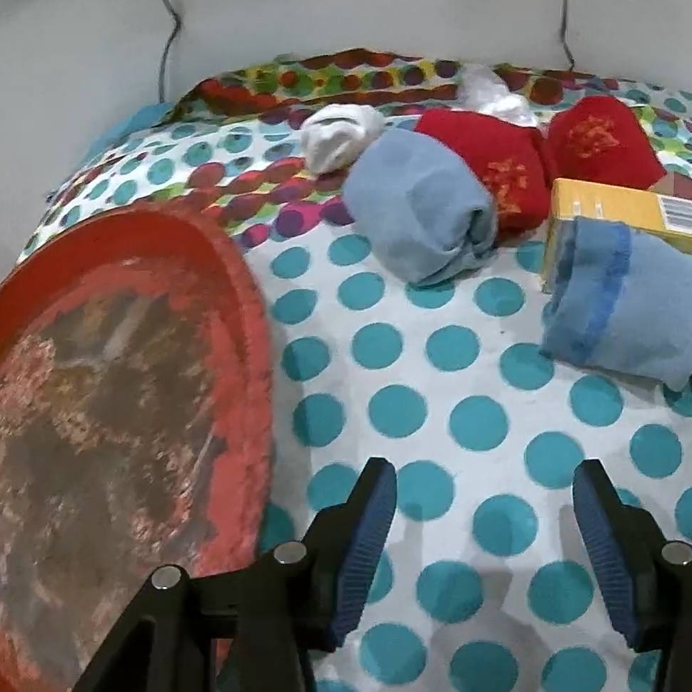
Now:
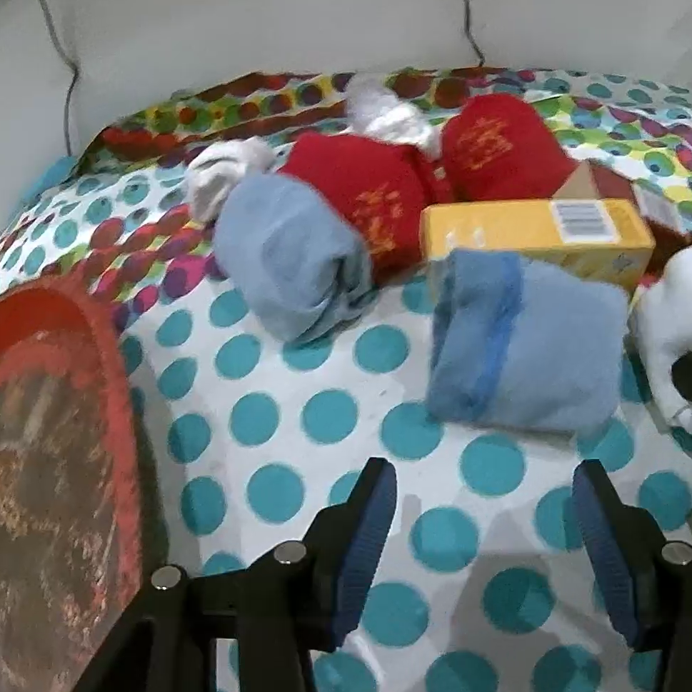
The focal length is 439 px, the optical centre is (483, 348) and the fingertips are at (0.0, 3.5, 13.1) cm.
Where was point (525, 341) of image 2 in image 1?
[630, 298]
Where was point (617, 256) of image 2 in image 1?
out of view
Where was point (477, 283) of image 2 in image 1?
[593, 246]
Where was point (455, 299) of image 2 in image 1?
[575, 257]
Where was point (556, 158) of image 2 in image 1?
[650, 158]
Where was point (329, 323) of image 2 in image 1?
[456, 268]
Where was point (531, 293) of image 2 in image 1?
[639, 258]
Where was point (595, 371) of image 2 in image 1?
[686, 329]
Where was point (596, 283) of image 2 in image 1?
out of view
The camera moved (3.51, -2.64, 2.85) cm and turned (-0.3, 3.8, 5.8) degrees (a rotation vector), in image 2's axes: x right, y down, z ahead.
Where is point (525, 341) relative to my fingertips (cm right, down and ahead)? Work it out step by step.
Match in image 1: (630, 298)
Lens distortion: too large to triangulate
Estimated depth ≈ 13.8 cm
Right of the camera = (x - centre x) × depth / focal length = (525 - 483) × 13.8 / 439 = 1.3 cm
Down from the camera = (y - centre y) × depth / focal length = (341 - 348) × 13.8 / 439 = -0.2 cm
Offset = (right, down, depth) - fingertips = (1.3, -0.2, 13.8) - (0.0, 3.5, 13.1) = (1.3, -3.7, 0.7) cm
Is that point where the fingertips would close? no
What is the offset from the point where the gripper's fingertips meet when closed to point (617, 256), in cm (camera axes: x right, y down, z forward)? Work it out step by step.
Match in image 1: out of view, so can't triangulate
Estimated depth ≈ 15.9 cm
Right of the camera ≈ 5.1 cm
Down from the camera ≈ -3.5 cm
Offset = (right, down, depth) - fingertips = (5.1, -3.5, 15.9) - (0.0, 3.5, 13.1) = (5.1, -7.0, 2.8) cm
Is that point where the fingertips would close? no
